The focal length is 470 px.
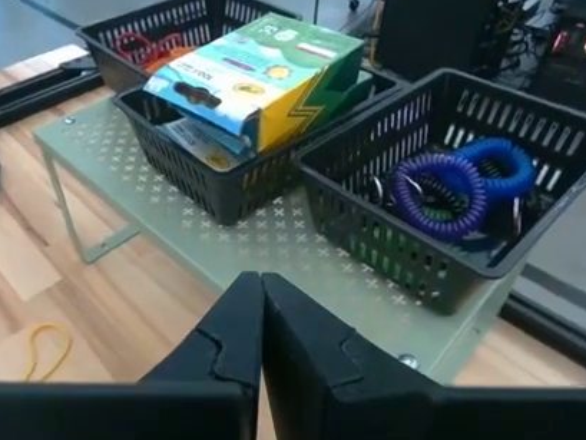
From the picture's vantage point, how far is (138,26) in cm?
38.3

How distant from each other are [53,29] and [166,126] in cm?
330.6

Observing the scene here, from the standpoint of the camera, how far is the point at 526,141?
30.8cm

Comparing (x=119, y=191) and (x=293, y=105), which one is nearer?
(x=293, y=105)

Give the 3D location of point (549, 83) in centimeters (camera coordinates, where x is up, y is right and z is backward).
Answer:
(62.7, 116.1, -229.8)

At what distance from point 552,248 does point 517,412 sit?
191.4 centimetres

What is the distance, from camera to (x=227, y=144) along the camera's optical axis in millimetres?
256

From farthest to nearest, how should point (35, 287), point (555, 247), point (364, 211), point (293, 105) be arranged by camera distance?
point (555, 247)
point (35, 287)
point (293, 105)
point (364, 211)

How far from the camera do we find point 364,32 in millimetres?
2856

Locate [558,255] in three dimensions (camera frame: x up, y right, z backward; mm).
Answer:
(-120, 886, -1714)

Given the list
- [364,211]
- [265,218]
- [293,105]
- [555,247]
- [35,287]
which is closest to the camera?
[364,211]

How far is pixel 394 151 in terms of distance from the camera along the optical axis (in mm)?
313

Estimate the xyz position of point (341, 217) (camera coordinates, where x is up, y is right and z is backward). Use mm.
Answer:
(2, 24, -243)

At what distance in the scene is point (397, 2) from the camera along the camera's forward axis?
7.705 feet

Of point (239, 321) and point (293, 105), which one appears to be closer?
point (239, 321)

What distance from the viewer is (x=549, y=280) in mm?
1629

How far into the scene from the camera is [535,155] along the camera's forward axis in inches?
12.09

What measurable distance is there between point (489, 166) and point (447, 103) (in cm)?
5.7

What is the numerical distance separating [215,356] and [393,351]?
175mm

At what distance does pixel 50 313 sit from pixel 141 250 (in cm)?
10.5

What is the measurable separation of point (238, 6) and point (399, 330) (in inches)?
12.93

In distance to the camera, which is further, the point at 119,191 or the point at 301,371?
the point at 119,191

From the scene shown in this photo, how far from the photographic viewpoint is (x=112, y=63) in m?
0.331
